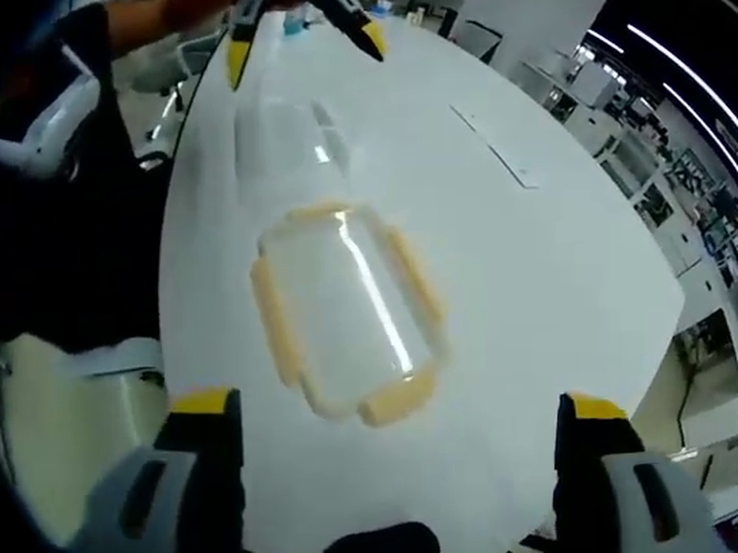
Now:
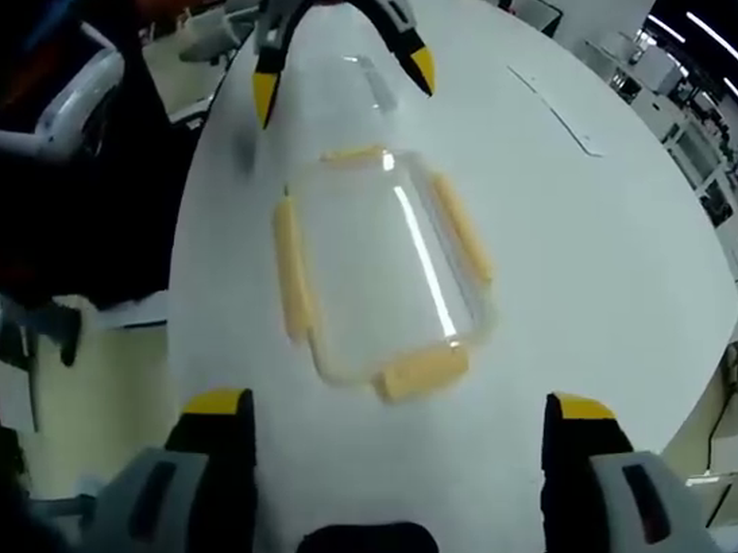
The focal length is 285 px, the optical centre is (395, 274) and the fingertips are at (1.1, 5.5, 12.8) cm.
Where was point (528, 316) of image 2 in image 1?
[476, 343]
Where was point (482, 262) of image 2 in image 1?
[433, 301]
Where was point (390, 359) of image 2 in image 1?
[370, 391]
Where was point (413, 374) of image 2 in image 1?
[391, 400]
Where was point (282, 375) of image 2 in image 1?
[283, 416]
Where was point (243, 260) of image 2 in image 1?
[230, 316]
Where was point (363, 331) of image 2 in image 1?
[345, 370]
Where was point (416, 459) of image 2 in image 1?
[404, 469]
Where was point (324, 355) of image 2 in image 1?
[316, 394]
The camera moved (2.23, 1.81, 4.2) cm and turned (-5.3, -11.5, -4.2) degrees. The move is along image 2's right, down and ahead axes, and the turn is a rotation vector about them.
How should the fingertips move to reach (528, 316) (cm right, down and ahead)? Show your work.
In image 1: (476, 343)
Lens distortion: too large to triangulate
Depth ≈ 22.8 cm
Right of the camera ≈ 11.6 cm
Down from the camera ≈ 3.7 cm
Offset = (right, down, depth) − fingertips = (11.6, 3.7, 22.8) − (1.1, 5.5, 12.8) = (10.5, -1.8, 10.0) cm
If I closed now, would that point be between the fingertips? no
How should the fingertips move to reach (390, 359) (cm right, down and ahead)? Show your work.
In image 1: (370, 391)
Lens distortion: too large to triangulate
Depth ≈ 19.9 cm
Right of the camera ≈ -0.3 cm
Down from the camera ≈ 6.1 cm
Offset = (right, down, depth) − fingertips = (-0.3, 6.1, 19.9) − (1.1, 5.5, 12.8) = (-1.4, 0.6, 7.1) cm
If I closed now, would that point be between the fingertips? no
